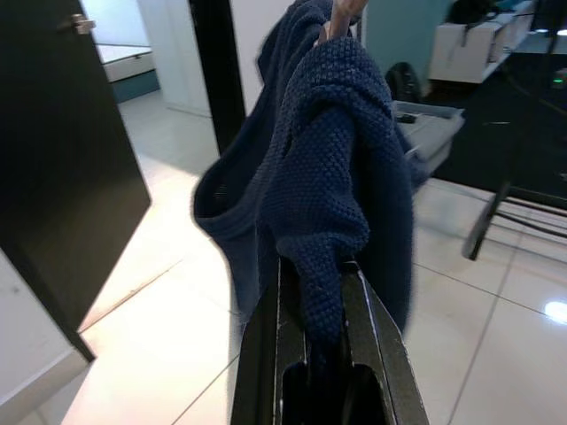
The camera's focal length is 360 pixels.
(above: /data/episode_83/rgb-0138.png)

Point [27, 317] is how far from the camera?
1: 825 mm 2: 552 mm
1
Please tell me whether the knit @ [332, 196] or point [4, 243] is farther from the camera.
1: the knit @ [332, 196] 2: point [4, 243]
2
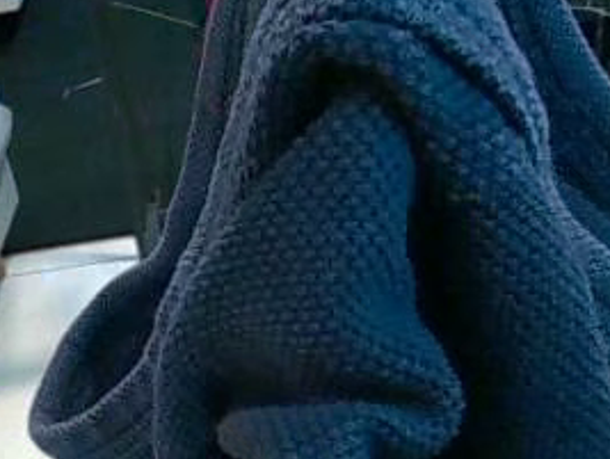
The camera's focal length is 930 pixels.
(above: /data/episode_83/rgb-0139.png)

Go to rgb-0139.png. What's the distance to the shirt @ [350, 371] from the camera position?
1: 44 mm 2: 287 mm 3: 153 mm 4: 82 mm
4
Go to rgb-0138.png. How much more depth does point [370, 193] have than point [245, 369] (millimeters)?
26 mm.
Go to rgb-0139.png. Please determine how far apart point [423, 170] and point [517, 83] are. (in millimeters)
13 mm.
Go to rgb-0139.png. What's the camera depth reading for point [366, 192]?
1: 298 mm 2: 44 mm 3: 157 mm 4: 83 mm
4
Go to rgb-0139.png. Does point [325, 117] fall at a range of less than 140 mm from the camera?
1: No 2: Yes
2
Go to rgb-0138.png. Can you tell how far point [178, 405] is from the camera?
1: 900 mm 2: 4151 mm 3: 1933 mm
1
